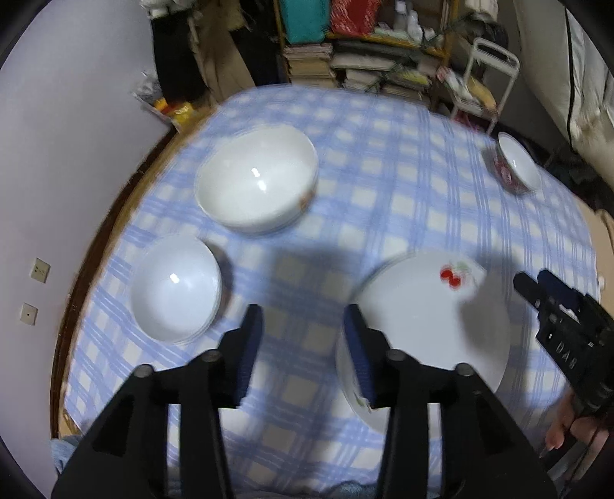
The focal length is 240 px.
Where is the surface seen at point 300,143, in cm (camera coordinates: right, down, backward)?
(-0.4, -11.9, -24.8)

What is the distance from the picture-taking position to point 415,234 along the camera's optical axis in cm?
25.6

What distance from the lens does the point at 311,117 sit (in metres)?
0.362

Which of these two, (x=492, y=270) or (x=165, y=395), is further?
(x=492, y=270)

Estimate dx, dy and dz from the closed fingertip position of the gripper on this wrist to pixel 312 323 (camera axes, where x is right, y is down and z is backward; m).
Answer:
(0.009, 0.039, -0.098)

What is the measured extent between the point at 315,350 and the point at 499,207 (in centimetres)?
32.9

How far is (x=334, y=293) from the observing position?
239 mm

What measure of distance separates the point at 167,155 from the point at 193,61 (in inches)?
23.12

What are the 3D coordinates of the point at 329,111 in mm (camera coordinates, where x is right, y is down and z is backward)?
(46, -244, -367)

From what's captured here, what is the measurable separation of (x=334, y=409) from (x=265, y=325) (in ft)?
0.366

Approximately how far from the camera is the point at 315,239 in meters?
0.263

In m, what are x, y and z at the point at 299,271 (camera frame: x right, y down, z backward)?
(-0.004, 0.023, -0.251)

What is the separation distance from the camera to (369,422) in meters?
0.164

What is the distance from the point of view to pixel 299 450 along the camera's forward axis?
0.172 m

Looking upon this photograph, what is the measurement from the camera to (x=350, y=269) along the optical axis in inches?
9.73

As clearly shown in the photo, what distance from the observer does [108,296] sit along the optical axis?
0.260 meters

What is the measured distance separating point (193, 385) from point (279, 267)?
0.196 m

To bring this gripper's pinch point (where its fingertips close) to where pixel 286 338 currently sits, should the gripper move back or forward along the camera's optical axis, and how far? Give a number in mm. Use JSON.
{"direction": "forward", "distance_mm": 95}

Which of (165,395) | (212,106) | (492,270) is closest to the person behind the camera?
(165,395)

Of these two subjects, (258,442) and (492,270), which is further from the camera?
(492,270)

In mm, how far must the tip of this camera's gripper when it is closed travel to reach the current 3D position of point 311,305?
108

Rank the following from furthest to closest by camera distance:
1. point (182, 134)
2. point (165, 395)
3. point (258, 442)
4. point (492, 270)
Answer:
point (182, 134) → point (492, 270) → point (258, 442) → point (165, 395)

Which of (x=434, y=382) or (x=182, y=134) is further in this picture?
(x=182, y=134)

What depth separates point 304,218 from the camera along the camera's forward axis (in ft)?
0.902

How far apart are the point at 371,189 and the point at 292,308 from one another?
0.173 metres

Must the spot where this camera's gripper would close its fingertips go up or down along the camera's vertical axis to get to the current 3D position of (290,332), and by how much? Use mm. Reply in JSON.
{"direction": "down", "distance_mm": 48}

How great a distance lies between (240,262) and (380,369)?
0.697 feet
